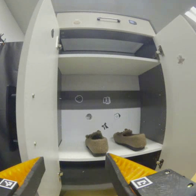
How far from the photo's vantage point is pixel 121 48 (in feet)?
2.24

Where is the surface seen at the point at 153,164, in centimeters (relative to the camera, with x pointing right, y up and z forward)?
(31.4, -37.8, 48.3)

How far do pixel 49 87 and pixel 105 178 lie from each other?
0.56 m

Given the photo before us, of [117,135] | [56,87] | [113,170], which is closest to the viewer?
[113,170]

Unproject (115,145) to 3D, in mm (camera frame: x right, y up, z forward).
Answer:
(102, -271, 564)

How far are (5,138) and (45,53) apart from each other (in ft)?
3.15

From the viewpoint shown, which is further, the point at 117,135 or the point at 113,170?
the point at 117,135

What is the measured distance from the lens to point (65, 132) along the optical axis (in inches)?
25.90

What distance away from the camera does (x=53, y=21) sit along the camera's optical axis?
0.32 meters

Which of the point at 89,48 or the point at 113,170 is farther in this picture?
the point at 89,48

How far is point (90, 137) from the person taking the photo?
21.14 inches

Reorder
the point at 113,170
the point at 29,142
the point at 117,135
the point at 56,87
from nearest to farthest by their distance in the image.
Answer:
the point at 113,170 < the point at 29,142 < the point at 56,87 < the point at 117,135

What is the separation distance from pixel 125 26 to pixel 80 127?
0.68 m

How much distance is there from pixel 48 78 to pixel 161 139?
1.886 feet

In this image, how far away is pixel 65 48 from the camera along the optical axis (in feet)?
2.16

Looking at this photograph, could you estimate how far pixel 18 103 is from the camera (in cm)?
14.8

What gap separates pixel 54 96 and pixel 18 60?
87.3cm

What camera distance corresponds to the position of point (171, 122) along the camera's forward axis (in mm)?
436

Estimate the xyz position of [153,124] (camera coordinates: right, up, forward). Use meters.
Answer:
(0.311, -0.158, 0.595)

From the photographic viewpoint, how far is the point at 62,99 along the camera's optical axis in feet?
2.21

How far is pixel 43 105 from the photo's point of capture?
249 mm

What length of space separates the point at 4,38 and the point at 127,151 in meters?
1.71

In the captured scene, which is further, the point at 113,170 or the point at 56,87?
the point at 56,87
